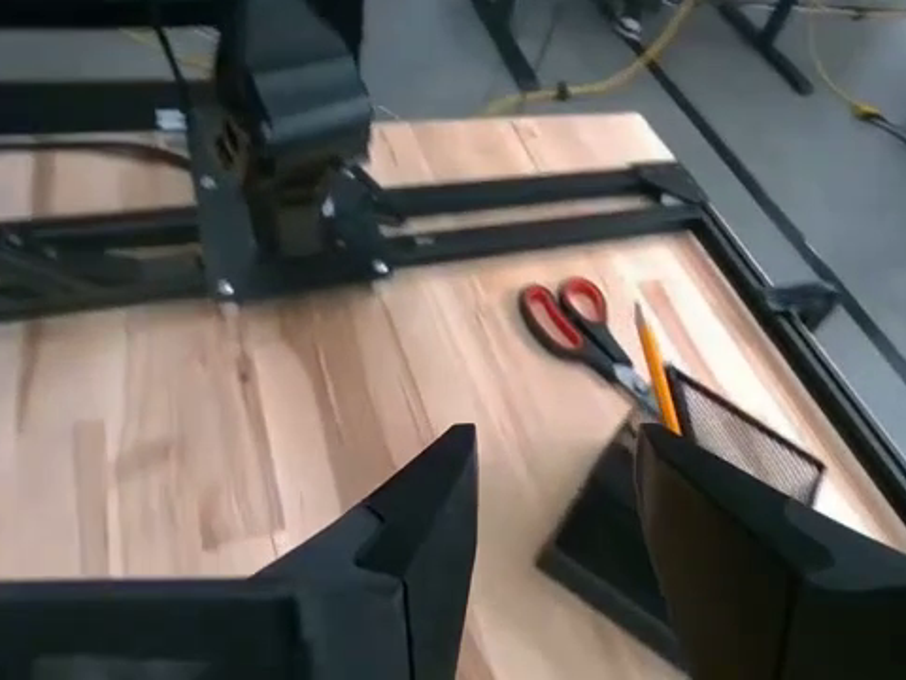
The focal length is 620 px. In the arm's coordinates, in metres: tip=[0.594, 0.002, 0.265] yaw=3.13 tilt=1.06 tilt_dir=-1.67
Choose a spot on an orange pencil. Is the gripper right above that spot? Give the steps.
Orange pencil: at (655, 369)
Going straight down, the gripper lands: below the image
Error right in the image: about 0.093 m
Error up in the image: about 0.145 m
Image right, in the arm's axes = (cos(yaw), sin(yaw)) = (cos(3.13), sin(3.13)) = (-1.000, 0.012)
Image up, in the arm's axes = (-sin(yaw), cos(yaw)) = (-0.012, -1.000)
Move = error right * image right + error up * image up = 0.093 * (-1.000, 0.012) + 0.145 * (-0.012, -1.000) = (-0.095, -0.144) m
Goal = tip + move = (0.594, 0.002) + (-0.095, -0.144) = (0.499, -0.142) m
Distance to move = sqrt((-0.095)^2 + (-0.144)^2) = 0.173 m
Lined up (within 0.02 m)? 0.173 >= 0.02, so no
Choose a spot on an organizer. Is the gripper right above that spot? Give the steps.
Organizer: at (754, 442)
Going straight down, the gripper lands: below the image
Error right in the image: about 0.156 m
Error up in the image: about 0.121 m
Image right, in the arm's axes = (cos(yaw), sin(yaw)) = (cos(3.13), sin(3.13)) = (-1.000, 0.012)
Image up, in the arm's axes = (-sin(yaw), cos(yaw)) = (-0.012, -1.000)
Move = error right * image right + error up * image up = 0.156 * (-1.000, 0.012) + 0.121 * (-0.012, -1.000) = (-0.157, -0.119) m
Goal = tip + move = (0.594, 0.002) + (-0.157, -0.119) = (0.437, -0.117) m
Distance to move = sqrt((-0.157)^2 + (-0.119)^2) = 0.197 m
Lined up (within 0.02 m)? 0.197 >= 0.02, so no
